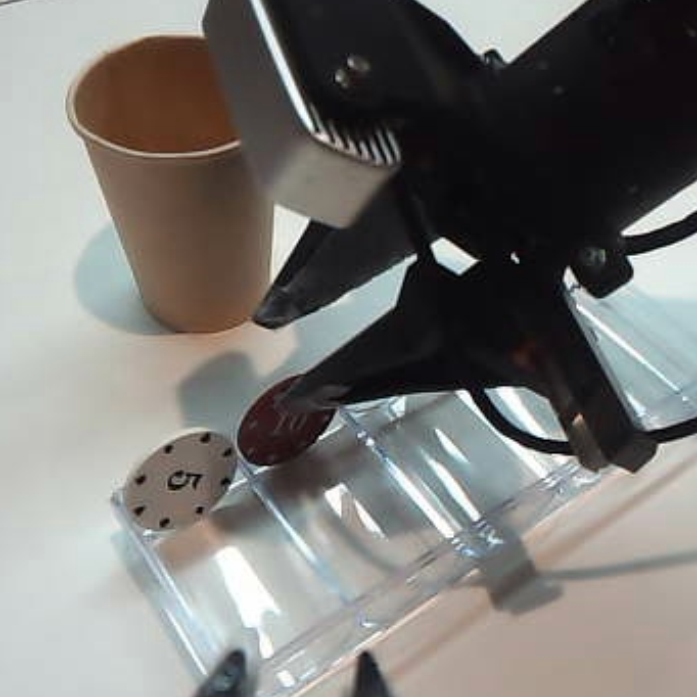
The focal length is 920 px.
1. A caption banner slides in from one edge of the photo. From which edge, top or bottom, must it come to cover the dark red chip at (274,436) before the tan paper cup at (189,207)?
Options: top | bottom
bottom
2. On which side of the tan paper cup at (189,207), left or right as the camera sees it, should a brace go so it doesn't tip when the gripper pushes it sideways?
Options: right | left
left
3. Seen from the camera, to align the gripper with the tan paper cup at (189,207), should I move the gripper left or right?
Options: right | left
left
